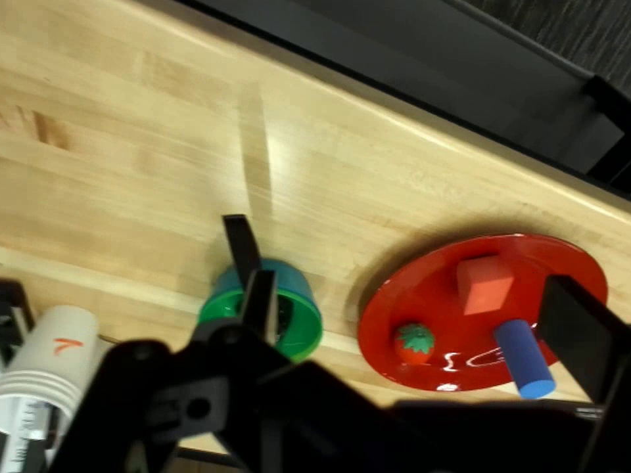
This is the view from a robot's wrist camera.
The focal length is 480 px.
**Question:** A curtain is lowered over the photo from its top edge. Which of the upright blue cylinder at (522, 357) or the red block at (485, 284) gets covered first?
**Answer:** The red block

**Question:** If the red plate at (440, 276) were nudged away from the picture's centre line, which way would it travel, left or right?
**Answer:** Right

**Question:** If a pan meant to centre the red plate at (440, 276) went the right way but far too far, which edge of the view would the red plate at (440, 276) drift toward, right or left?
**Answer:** Left

